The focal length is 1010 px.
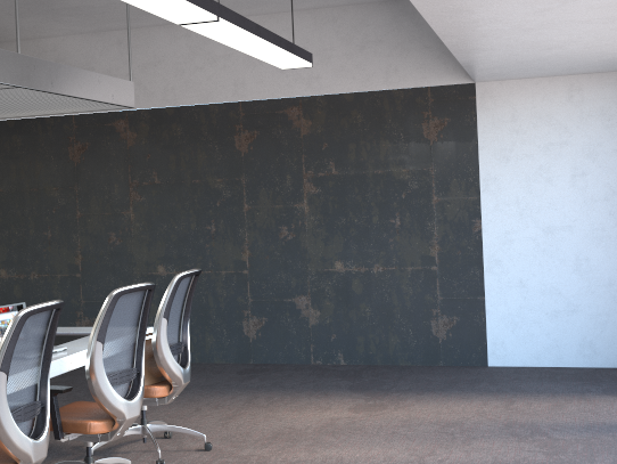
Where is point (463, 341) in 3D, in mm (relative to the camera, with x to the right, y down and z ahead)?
(1389, 983, 9338)

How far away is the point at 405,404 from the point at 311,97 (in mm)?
3224

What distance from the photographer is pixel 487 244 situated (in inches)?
364

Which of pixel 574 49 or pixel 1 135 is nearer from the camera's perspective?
pixel 574 49

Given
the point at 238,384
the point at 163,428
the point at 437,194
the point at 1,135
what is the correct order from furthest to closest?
the point at 1,135 → the point at 437,194 → the point at 238,384 → the point at 163,428

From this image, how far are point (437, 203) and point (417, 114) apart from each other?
2.73 feet

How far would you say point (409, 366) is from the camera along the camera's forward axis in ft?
30.8

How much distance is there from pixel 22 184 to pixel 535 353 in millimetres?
5338

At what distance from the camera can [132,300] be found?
17.7ft

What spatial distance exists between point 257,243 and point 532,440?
12.9ft

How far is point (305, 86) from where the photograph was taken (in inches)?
377

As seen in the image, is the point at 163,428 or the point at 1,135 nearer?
the point at 163,428

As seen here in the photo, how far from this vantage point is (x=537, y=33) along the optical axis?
255 inches

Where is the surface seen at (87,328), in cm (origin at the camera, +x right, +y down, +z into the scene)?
(-151, 66, 679)

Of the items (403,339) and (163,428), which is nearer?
(163,428)

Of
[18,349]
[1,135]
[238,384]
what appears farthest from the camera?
[1,135]

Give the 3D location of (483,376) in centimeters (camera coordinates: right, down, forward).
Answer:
(146, 122, 878)

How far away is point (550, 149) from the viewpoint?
9.09m

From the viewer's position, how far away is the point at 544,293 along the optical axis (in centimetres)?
916

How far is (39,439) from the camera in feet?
14.7

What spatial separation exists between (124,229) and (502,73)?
398cm

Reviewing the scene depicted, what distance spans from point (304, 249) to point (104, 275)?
6.94 ft

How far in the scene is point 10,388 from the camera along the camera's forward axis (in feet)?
14.6
